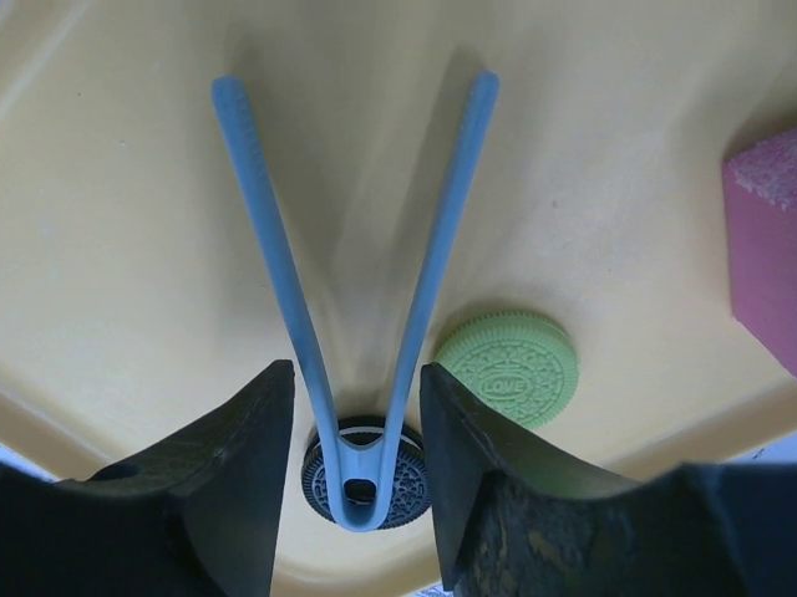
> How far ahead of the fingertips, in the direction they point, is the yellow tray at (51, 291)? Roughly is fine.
The yellow tray at (51, 291) is 0.02 meters ahead.
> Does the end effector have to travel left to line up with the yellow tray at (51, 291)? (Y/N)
Y.
